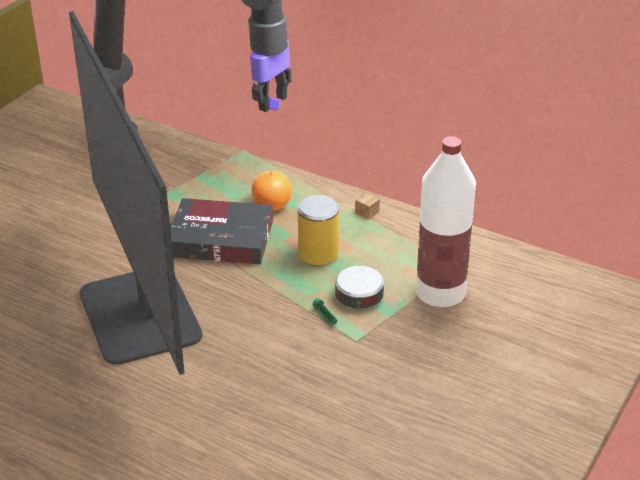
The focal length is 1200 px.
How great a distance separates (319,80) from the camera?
14.407 ft

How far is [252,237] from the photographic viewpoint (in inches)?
85.98

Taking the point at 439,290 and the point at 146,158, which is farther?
the point at 439,290

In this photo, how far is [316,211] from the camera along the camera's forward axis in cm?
212.3

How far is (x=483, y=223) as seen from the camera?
369.1cm

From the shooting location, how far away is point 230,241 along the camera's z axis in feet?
7.135

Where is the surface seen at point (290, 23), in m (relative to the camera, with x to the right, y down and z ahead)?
(-0.116, -0.855, 4.750)

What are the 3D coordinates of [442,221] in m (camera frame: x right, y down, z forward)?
(0.201, -0.030, 1.975)

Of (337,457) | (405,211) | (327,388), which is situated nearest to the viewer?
(337,457)

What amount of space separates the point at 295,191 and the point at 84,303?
1.642ft

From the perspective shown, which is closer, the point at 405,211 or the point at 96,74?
the point at 96,74

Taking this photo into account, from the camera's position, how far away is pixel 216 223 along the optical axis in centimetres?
221.8

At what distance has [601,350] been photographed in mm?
1997

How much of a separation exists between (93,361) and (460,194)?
66.0cm

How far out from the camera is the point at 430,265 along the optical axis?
6.691 feet

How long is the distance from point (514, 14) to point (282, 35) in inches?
110.46

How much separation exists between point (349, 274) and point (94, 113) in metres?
0.515

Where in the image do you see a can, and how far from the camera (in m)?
[318,230], 2.123 m
